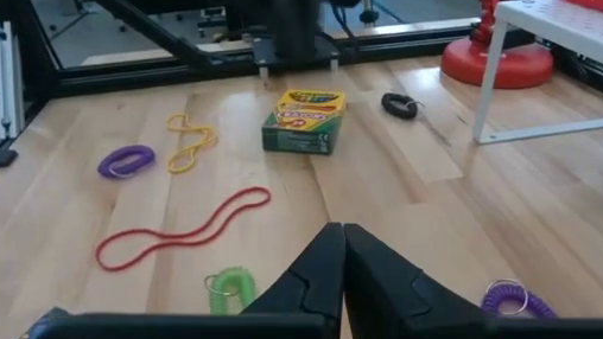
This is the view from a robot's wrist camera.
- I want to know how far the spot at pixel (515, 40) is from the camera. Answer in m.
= 0.524
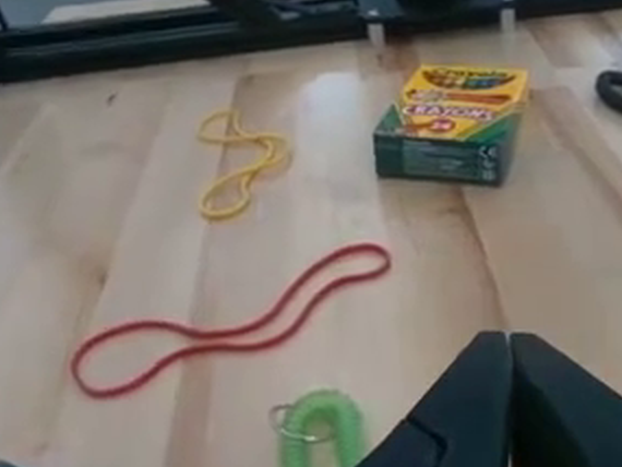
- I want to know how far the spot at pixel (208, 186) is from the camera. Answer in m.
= 0.430
